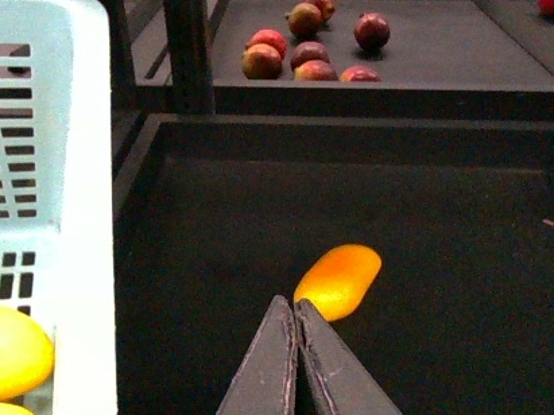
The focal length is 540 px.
Input: What is the Euclidean distance between the dark tray at [463, 272] and the loose orange fruit at [340, 280]?
Output: 157 mm
Input: How far back from the lens is the dark tray at [463, 272]?
Output: 656 mm
Input: Taking 300 mm as the threshold, is the loose orange fruit at [340, 280] beyond it from the camera? Yes or no?
Output: yes
Input: Give me the depth of the point at [345, 383].
Output: 76 mm
Input: How far is the point at [271, 320] from where the picture was taken?
Output: 90 mm
